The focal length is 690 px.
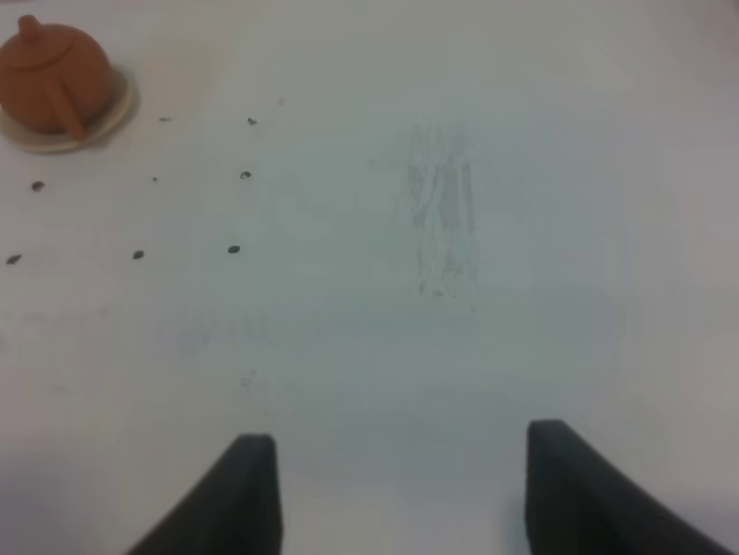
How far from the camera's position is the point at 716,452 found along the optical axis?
34.9 cm

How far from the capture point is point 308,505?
13.91 inches

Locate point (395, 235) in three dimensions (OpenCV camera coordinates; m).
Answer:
(0.019, -0.031, 0.461)

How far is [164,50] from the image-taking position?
62.2 cm

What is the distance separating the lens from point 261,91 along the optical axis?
1.877 ft

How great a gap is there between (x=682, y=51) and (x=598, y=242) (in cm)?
21.6

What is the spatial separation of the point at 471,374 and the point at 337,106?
26.2 centimetres

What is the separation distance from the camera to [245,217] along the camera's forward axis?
485 mm

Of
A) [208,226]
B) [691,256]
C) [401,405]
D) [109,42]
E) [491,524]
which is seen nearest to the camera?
[491,524]

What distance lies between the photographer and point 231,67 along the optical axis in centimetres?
59.6

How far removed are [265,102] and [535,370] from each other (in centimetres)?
31.5

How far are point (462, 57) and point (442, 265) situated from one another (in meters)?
0.221

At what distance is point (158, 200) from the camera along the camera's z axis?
1.655 feet

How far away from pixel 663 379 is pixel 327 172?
26.3cm

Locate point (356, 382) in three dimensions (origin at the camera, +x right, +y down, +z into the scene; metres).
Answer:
(-0.006, 0.057, 0.395)

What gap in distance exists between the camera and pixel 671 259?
1.400 ft

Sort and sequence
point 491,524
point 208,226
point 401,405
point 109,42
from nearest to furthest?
1. point 491,524
2. point 401,405
3. point 208,226
4. point 109,42

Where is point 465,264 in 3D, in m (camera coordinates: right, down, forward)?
(0.062, -0.011, 0.440)

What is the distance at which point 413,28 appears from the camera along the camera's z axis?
1.992ft

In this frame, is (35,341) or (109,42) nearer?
(35,341)

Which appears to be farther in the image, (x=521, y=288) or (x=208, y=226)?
(x=208, y=226)

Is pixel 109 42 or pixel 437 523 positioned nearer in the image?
pixel 437 523

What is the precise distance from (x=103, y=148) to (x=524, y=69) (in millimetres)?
336
